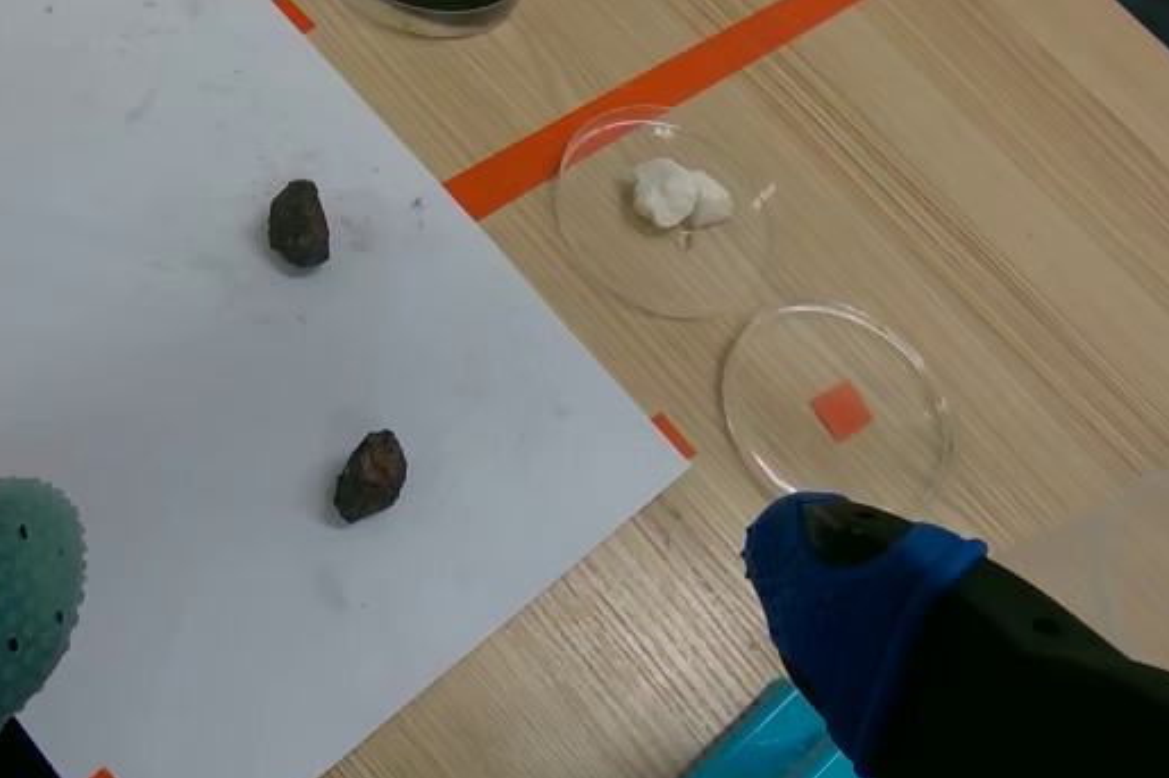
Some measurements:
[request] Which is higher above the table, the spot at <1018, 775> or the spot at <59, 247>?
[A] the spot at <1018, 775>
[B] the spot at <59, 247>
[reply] [A]
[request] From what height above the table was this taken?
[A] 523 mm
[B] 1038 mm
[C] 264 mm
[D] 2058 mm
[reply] [C]
